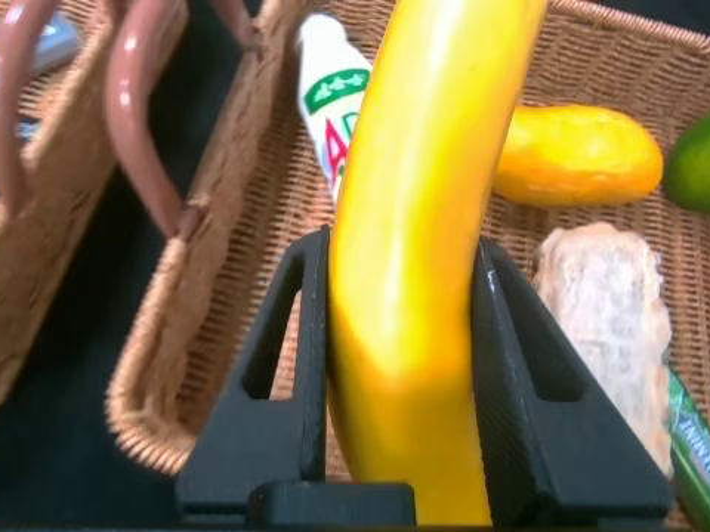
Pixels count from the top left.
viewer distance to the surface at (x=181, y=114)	30 centimeters.
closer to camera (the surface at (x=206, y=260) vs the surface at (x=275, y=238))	The surface at (x=206, y=260).
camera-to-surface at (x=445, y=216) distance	9 centimeters.
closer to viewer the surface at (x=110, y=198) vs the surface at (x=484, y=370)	The surface at (x=484, y=370).
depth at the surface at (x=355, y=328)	9 centimeters.
